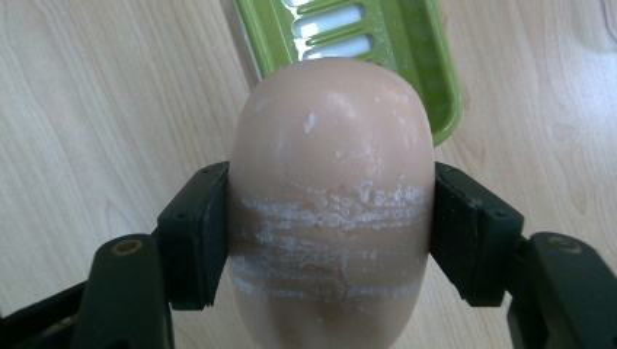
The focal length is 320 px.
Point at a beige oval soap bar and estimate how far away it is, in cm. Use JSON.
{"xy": [332, 162], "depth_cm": 7.5}
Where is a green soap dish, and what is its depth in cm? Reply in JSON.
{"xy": [386, 32], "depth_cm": 16.5}
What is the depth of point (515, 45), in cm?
19.5
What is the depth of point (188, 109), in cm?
17.8
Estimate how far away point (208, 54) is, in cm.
17.6
